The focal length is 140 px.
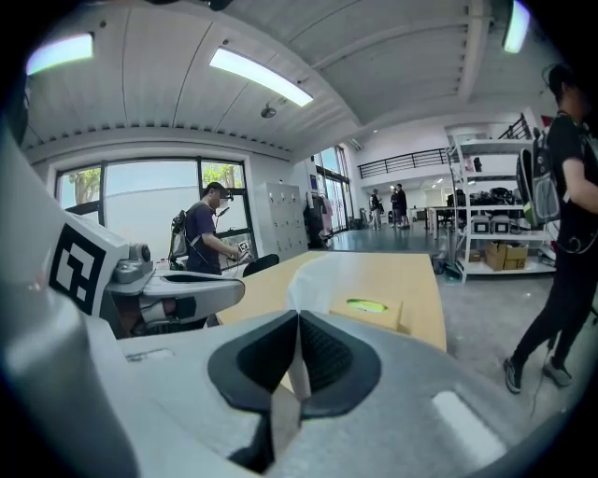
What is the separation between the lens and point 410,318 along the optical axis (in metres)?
0.310

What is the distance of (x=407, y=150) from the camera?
3.461 m

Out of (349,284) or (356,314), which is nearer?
(356,314)

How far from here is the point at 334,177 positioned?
487.3cm

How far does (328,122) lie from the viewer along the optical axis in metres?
2.138

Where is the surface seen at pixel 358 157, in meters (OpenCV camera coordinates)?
(2.171, -3.096, 4.640)

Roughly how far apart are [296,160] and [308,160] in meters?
0.870

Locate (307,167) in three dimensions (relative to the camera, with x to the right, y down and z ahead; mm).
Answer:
(209, -2061, 3766)

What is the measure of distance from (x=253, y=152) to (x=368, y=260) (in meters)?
2.854

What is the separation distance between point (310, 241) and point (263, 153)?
7.833 feet

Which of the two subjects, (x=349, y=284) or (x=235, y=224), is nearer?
(x=349, y=284)

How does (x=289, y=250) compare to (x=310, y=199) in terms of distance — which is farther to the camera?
(x=310, y=199)

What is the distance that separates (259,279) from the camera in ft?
2.646

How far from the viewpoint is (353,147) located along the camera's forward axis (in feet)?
15.155

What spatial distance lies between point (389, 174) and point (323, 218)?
301.2cm

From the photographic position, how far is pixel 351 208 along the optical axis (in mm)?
5260

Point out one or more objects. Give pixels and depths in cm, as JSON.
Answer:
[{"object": "tissue box", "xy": [366, 313], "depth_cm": 27.5}]

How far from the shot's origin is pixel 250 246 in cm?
283.7
